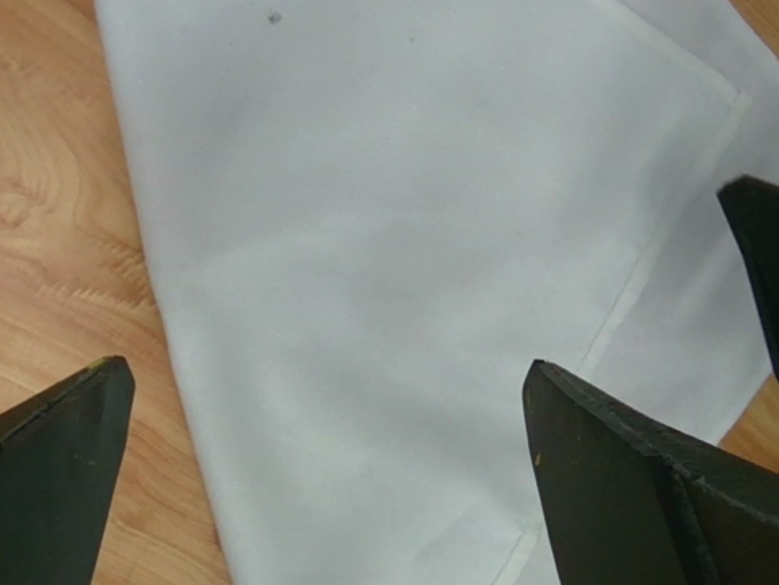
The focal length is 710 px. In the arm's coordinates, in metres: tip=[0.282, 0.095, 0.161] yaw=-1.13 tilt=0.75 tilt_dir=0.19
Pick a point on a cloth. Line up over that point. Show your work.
Cloth: pixel (453, 92)
Spot straight below the gripper: (245, 275)
Offset right in the picture ≈ 0.092 m
Offset up in the picture ≈ 0.079 m
Picture right, in the arm's axes = (cos(yaw), sin(yaw)) = (cos(-1.13), sin(-1.13)) = (0.427, -0.904)
Picture up, in the arm's axes = (-sin(yaw), cos(yaw)) = (0.904, 0.427)
Move = offset right × picture right + offset up × picture up = 0.092 × (0.427, -0.904) + 0.079 × (0.904, 0.427) = (0.111, -0.049) m
New position = tip + move = (0.282, 0.095) + (0.111, -0.049) = (0.393, 0.046) m
Length of the move = √(0.111² + (-0.049)²) = 0.121 m
Lined up to begin with (within 0.02 m)? 0.121 ≥ 0.02, so no
